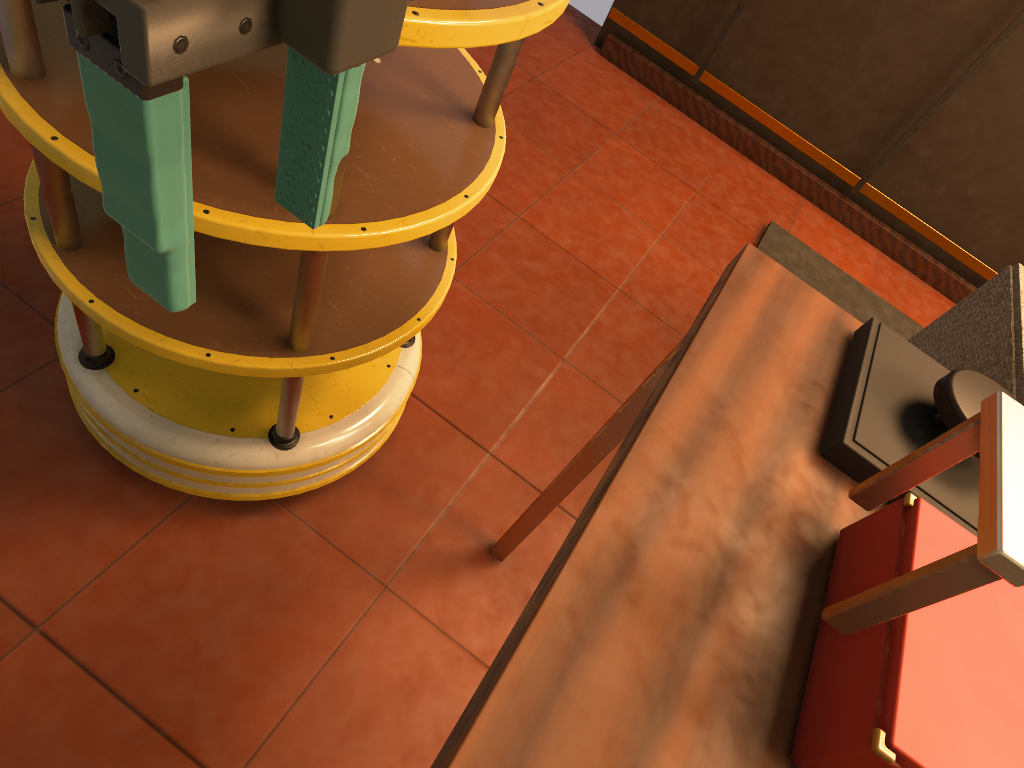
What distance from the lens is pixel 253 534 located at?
3.630ft

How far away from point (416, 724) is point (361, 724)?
0.088 meters

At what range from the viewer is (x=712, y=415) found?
49.9 centimetres

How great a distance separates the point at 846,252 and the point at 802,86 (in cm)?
64.2

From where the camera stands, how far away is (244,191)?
2.065 ft

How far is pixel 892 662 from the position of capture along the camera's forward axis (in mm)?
346

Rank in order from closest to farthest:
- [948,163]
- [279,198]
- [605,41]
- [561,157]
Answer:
[279,198], [561,157], [948,163], [605,41]

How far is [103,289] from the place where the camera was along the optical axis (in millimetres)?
772

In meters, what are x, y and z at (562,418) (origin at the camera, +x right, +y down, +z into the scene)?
(0.118, 0.080, 1.495)

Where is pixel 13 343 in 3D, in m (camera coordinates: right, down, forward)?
(-0.888, -0.072, 1.143)

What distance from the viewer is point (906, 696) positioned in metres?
0.330

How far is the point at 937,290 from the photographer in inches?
99.97

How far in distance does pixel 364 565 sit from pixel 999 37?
2.432 meters

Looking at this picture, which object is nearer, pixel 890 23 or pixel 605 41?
pixel 890 23

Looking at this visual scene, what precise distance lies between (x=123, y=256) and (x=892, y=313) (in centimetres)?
233.6

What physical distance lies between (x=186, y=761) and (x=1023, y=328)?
154.3 cm

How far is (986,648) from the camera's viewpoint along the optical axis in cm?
36.7

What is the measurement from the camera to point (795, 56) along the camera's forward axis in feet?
7.729

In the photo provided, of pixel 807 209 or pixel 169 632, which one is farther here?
pixel 807 209

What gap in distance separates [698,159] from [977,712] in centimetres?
239.2

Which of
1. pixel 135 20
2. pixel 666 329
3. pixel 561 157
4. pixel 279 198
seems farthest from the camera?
pixel 561 157

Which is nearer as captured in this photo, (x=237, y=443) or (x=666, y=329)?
(x=237, y=443)

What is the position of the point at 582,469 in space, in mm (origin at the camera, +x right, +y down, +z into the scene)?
(104, 126, 948)
